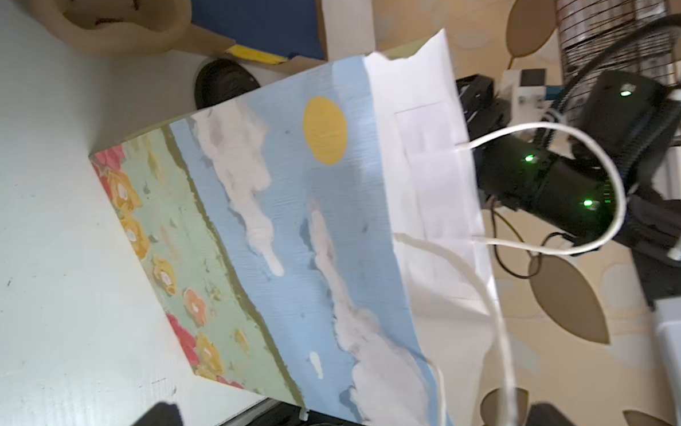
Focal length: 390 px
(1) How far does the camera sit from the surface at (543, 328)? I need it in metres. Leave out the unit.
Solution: 0.621
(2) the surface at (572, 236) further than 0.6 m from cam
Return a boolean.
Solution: False
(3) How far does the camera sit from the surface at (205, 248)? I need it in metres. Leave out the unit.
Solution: 0.277
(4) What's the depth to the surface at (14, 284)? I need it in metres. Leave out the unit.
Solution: 0.278
